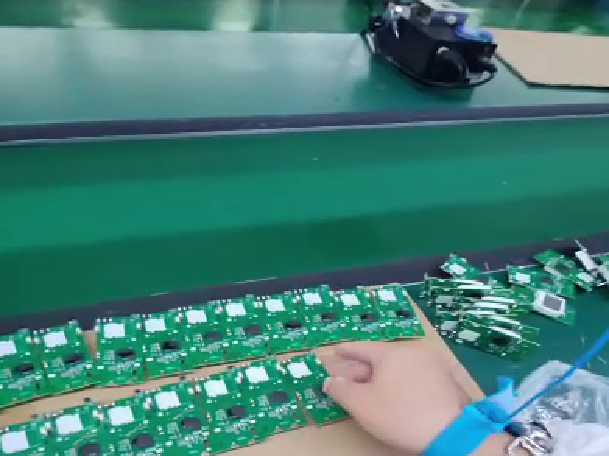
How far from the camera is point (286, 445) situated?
0.27 meters

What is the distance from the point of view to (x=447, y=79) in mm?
846

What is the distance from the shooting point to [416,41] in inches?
34.66

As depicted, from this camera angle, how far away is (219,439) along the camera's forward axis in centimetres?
27.3

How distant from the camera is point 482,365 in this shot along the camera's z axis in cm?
40.2

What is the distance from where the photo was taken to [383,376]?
262 millimetres
